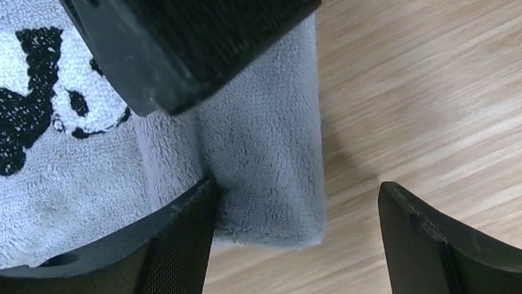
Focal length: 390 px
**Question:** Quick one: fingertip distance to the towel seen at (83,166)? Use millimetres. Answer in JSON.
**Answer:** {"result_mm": 80}

